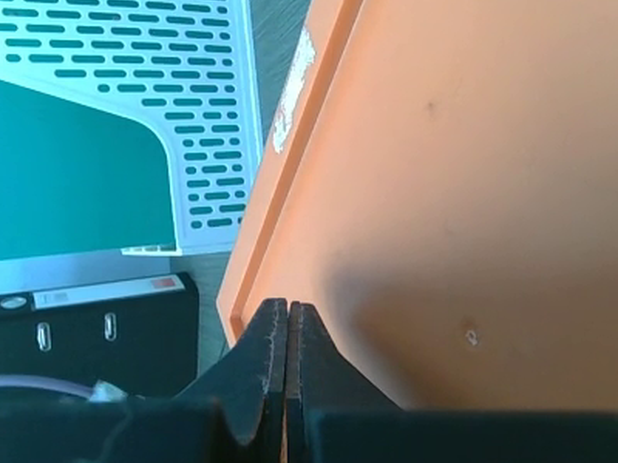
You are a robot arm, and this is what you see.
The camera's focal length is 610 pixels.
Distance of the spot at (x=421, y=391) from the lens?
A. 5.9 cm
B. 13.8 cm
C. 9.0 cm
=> B
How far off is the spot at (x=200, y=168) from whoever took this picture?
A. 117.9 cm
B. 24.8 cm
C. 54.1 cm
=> C
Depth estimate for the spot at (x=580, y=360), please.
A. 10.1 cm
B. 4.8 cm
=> A
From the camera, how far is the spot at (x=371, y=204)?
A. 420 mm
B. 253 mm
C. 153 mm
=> C
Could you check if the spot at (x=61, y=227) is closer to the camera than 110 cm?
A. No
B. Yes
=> B
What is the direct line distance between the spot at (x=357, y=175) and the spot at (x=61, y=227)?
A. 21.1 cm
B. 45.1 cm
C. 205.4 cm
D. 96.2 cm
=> B
